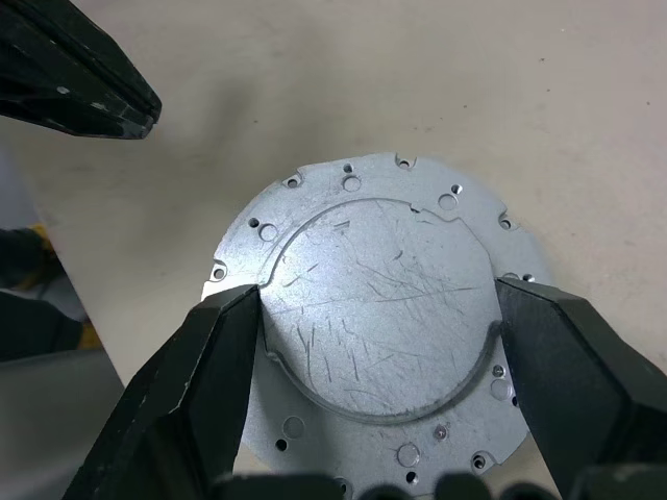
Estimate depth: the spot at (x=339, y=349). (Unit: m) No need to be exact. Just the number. 0.10
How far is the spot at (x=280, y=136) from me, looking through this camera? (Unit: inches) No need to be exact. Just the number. 6
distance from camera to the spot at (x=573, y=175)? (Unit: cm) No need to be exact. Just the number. 15
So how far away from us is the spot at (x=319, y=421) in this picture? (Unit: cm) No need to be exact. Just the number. 9
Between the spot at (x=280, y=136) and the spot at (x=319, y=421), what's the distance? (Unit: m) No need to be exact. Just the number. 0.10
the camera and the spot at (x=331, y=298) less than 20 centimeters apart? Yes.
